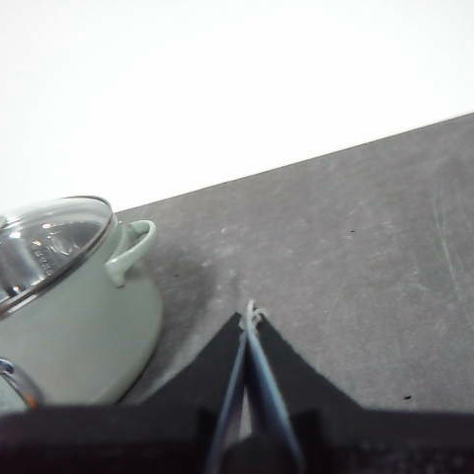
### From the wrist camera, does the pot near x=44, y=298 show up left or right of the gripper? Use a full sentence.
Relative to my fingers, the pot near x=44, y=298 is on my left.

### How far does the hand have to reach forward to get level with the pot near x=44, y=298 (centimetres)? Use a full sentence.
The remaining forward travel before the fingers are even with the pot near x=44, y=298 is 17.8 cm.

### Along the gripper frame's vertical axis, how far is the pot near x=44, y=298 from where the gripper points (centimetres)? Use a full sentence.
The up/down offset of the pot near x=44, y=298 from the tool axis, in the gripper's frame, is 8.6 cm down.

